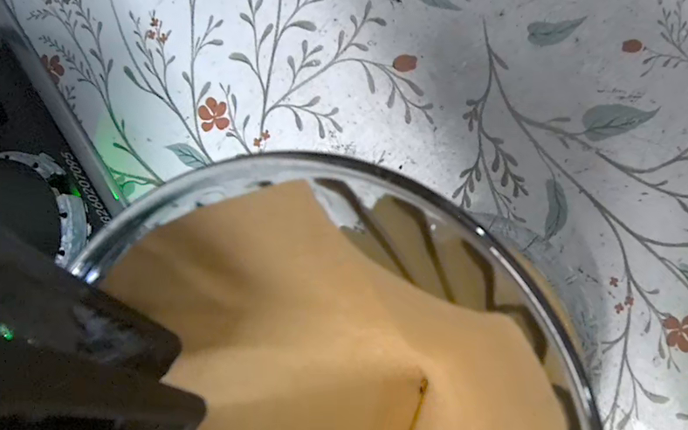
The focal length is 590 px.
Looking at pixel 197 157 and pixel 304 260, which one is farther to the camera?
pixel 197 157

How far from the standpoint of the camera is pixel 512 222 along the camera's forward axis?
24.7 centimetres

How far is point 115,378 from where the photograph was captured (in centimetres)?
10.0

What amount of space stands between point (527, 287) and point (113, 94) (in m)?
0.286

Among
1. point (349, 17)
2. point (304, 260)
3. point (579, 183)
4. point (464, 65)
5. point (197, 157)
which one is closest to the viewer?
point (304, 260)

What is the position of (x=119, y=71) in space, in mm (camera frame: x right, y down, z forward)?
(-103, -65, 334)

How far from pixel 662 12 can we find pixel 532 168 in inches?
3.25

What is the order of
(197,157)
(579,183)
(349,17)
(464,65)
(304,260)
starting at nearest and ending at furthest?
(304,260)
(579,183)
(464,65)
(349,17)
(197,157)

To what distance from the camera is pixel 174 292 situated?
0.408ft

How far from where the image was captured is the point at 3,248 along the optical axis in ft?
0.334

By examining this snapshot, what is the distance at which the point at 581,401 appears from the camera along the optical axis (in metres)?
0.084

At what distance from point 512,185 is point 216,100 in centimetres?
14.9

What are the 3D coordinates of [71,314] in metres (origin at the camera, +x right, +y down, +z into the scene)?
(-0.041, 0.015, 0.109)

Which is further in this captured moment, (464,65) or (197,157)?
(197,157)

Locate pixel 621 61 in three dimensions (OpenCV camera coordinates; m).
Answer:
(0.117, -0.062, 0.232)

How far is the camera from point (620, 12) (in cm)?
23.3

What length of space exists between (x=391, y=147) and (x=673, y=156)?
124 mm

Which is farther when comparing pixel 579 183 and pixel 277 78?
pixel 277 78

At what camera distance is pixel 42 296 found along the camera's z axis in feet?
0.344

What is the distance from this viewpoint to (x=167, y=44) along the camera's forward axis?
324 millimetres

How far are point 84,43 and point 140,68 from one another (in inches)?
1.35

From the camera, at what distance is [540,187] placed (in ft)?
0.798

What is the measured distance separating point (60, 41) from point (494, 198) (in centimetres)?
23.4
